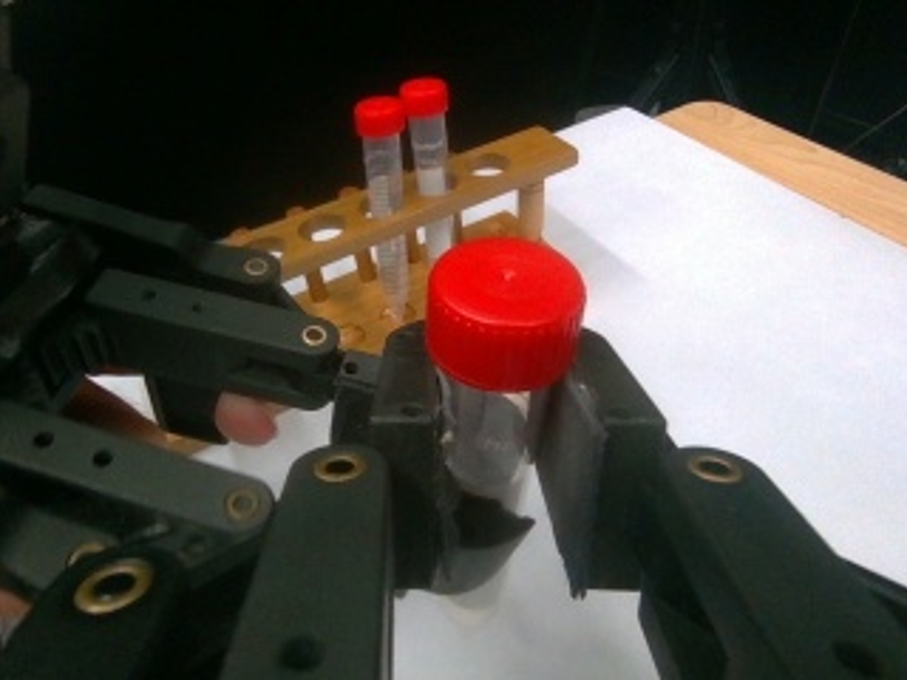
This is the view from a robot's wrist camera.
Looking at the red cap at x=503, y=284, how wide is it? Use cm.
1.8 centimetres.
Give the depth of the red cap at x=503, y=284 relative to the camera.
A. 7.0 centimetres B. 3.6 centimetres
A. 7.0 centimetres
